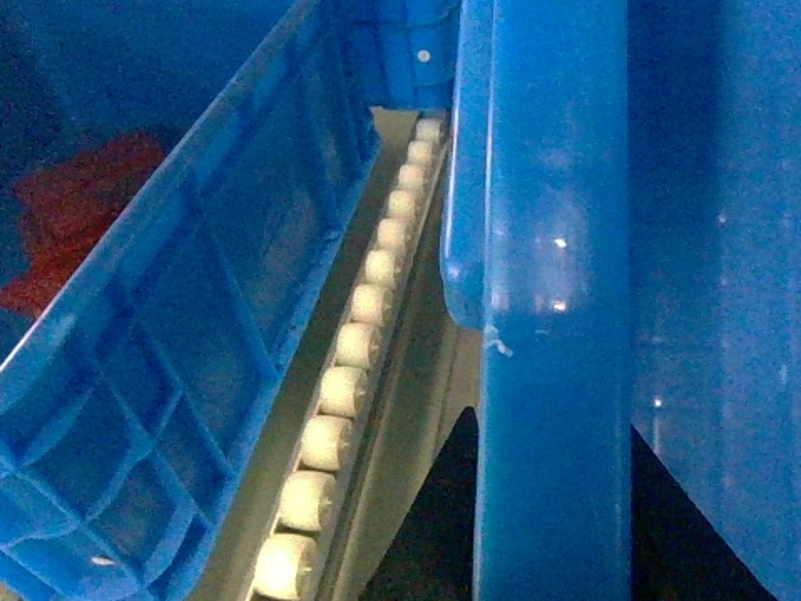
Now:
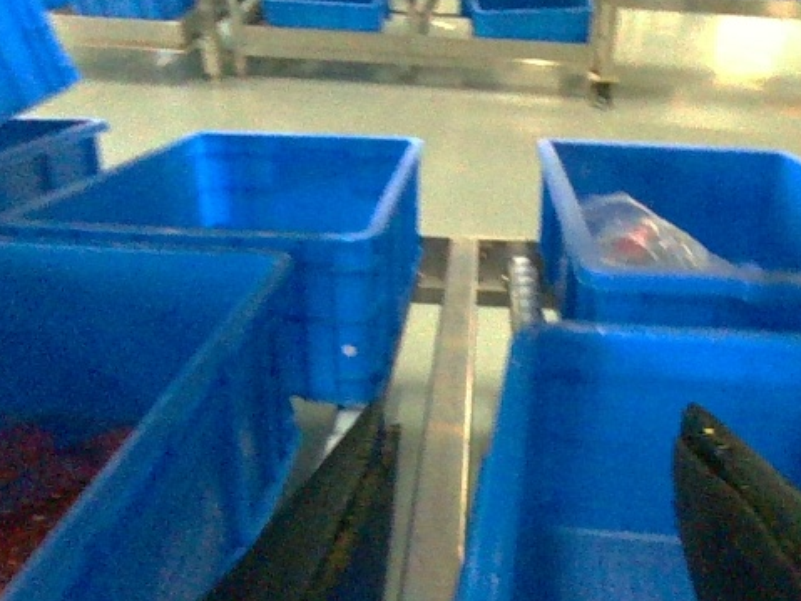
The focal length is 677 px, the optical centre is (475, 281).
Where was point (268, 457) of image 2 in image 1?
[350, 156]
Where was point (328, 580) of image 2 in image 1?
on the gripper
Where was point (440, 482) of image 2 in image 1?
hidden
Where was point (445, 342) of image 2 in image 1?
hidden
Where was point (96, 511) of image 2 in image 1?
[185, 163]
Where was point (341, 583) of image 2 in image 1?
on the gripper
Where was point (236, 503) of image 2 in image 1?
[322, 191]
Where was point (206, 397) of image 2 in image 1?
[278, 83]
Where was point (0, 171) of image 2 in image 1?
out of view
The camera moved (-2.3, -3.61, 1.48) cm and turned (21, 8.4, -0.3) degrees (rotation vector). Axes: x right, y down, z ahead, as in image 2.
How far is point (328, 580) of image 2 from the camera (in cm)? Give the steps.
Same point in image 1: it moves with the camera, so can't triangulate
Estimated depth ≈ 7.4 cm
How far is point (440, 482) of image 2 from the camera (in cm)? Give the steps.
Same point in image 1: hidden, so can't triangulate
Estimated depth ≈ 52.4 cm
